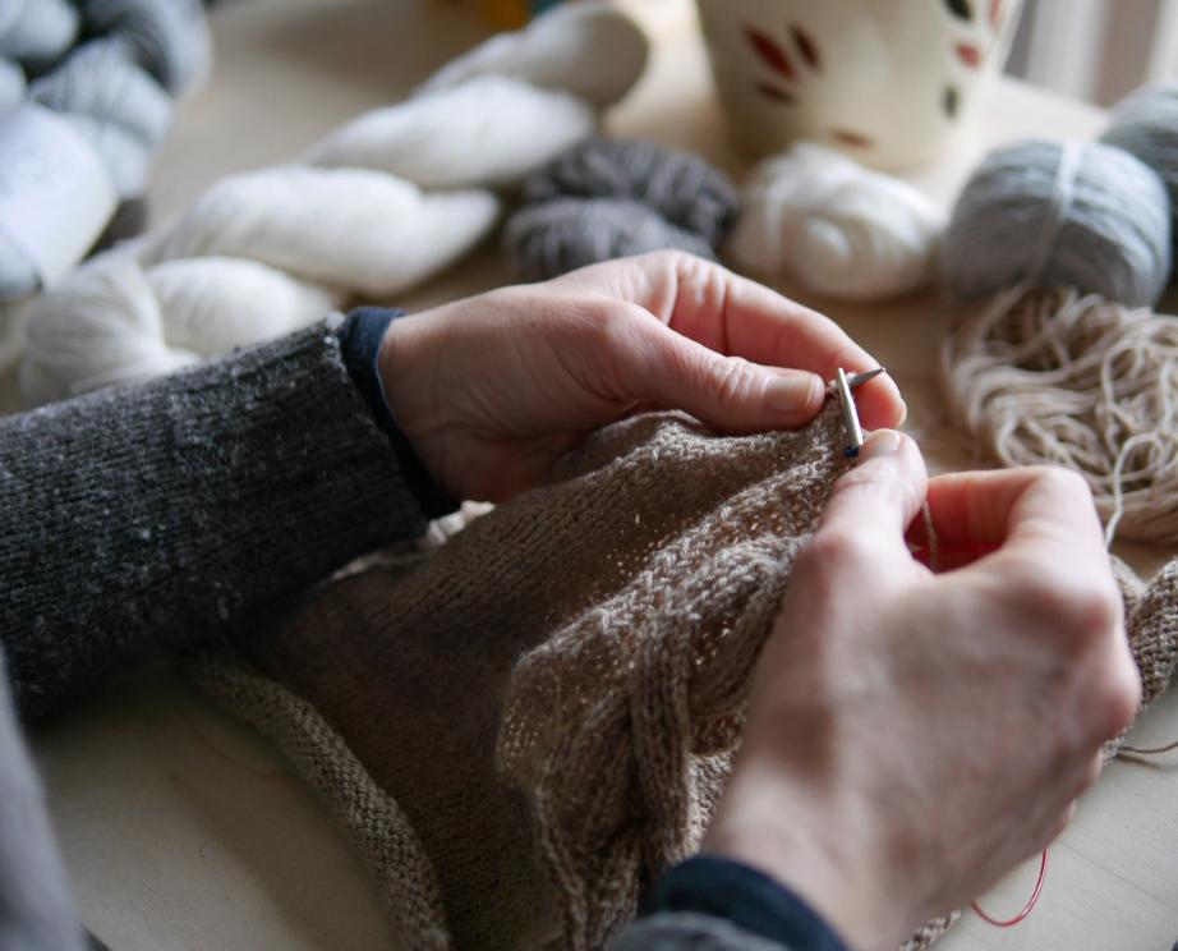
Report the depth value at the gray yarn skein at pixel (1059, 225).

748 mm

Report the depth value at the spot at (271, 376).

668 mm

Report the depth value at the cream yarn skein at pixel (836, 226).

796 mm

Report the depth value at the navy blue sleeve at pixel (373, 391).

675 mm

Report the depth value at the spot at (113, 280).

759 mm

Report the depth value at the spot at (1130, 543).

692 mm

